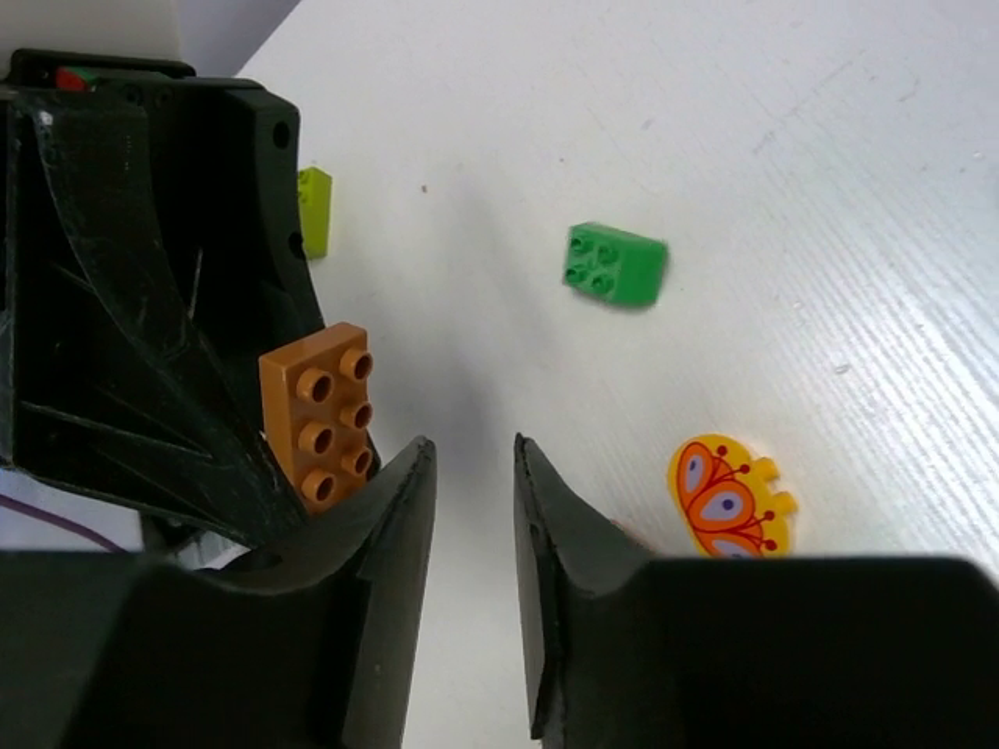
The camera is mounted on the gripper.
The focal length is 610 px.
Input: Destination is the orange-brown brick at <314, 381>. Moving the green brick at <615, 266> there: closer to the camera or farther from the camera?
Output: closer
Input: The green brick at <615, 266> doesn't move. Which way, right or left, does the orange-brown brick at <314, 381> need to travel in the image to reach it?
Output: right
